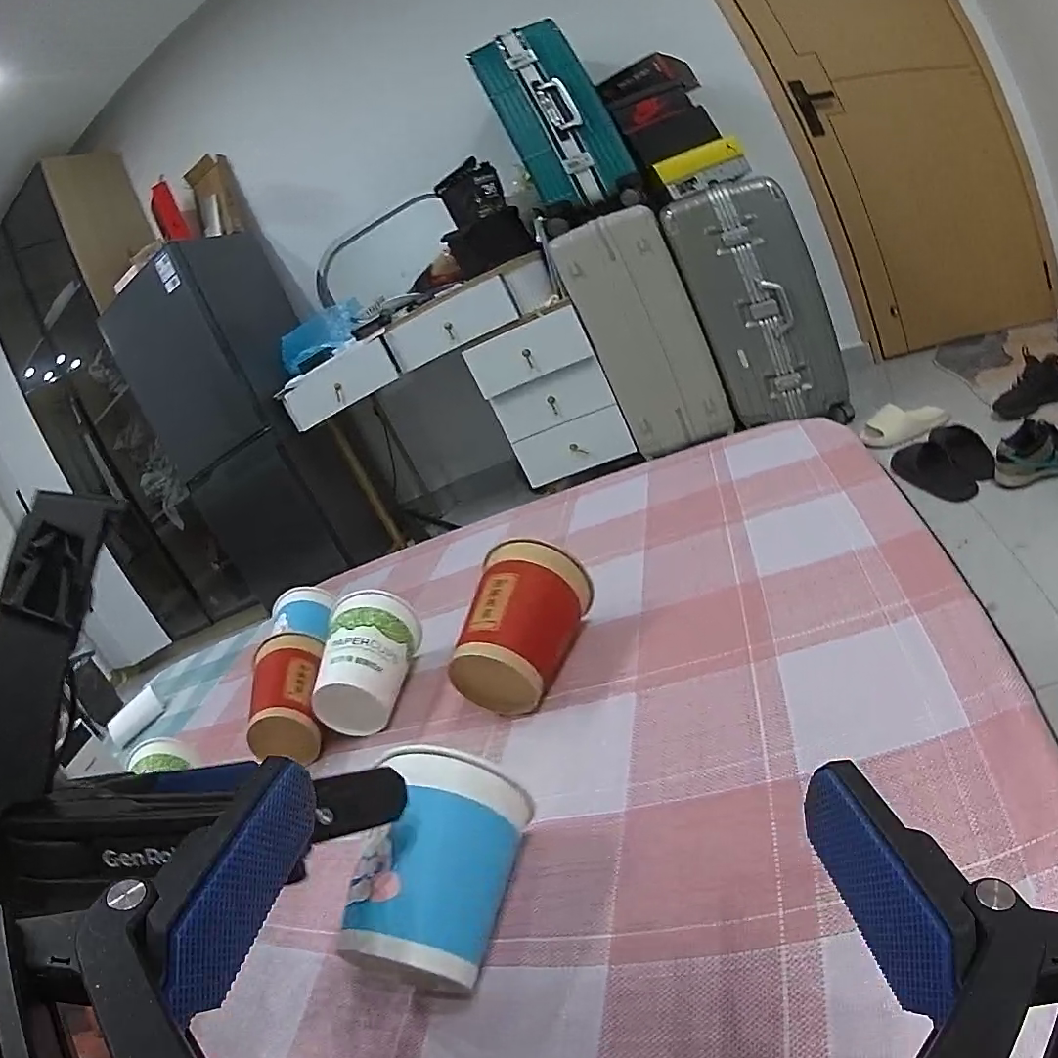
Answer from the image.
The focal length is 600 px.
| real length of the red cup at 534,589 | 4 inches |
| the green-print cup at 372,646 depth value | 15 inches |
